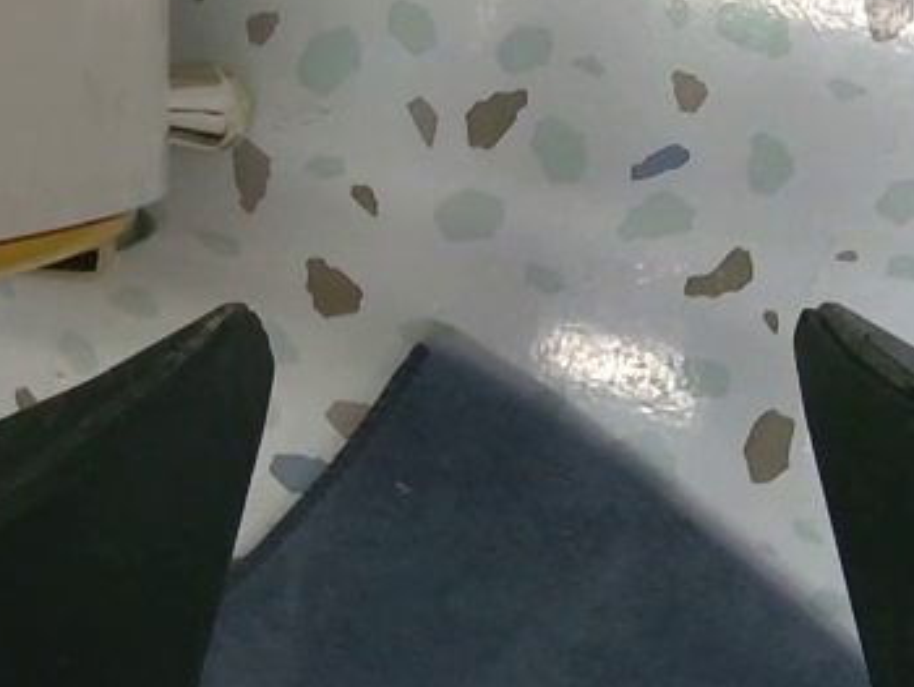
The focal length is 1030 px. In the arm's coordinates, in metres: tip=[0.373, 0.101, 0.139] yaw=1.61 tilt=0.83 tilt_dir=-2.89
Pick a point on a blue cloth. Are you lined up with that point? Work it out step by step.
Blue cloth: pixel (484, 625)
Going straight down, the gripper lands at: (639, 240)
Gap right in the image ≈ -0.041 m
Gap up in the image ≈ -0.107 m
Image right, in the arm's axes = (cos(yaw), sin(yaw)) = (cos(1.61), sin(1.61)) = (-0.039, 0.999)
Image up, in the arm's axes = (-sin(yaw), cos(yaw)) = (-0.999, -0.039)
Move = gap right × image right + gap up × image up = -0.041 × (-0.039, 0.999) + (-0.107) × (-0.999, -0.039) = (0.108, -0.037) m
Goal = tip + move = (0.373, 0.101) + (0.108, -0.037) = (0.481, 0.064) m
Distance to move = √(0.108² + (-0.037)²) = 0.114 m
Lined up (within 0.02 m)? 0.114 ≥ 0.02, so no
